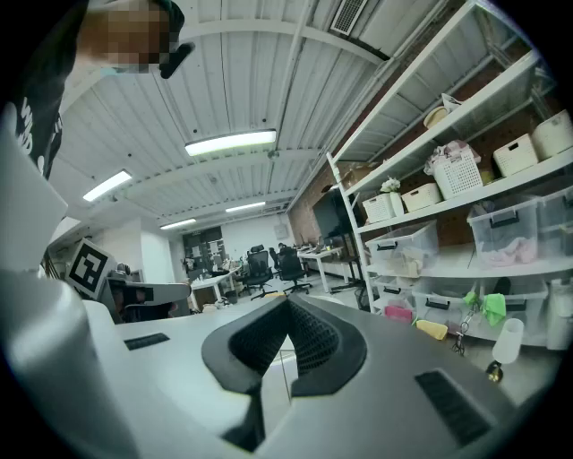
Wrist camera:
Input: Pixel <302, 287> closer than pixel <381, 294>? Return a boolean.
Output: False
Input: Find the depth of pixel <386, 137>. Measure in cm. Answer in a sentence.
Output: Seen from the camera, pixel <386, 137> lies at a depth of 111 centimetres.
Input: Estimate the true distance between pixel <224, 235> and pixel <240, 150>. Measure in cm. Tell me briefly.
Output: Between pixel <224, 235> and pixel <240, 150>, the distance is 321 centimetres.
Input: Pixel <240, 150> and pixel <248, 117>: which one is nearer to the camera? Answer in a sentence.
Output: In this photo, of pixel <240, 150> and pixel <248, 117>, the one closer to the camera is pixel <248, 117>.
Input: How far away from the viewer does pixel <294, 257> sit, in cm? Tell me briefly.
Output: In camera coordinates, pixel <294, 257> has a depth of 316 centimetres.
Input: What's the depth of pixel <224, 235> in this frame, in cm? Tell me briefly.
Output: The camera sees pixel <224, 235> at a depth of 453 centimetres.
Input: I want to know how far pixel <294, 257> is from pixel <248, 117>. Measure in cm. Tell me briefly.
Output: Going straight from pixel <294, 257> to pixel <248, 117> covers 284 centimetres.
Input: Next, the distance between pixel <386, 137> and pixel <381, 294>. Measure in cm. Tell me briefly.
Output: The distance separating pixel <386, 137> and pixel <381, 294> is roughly 166 centimetres.
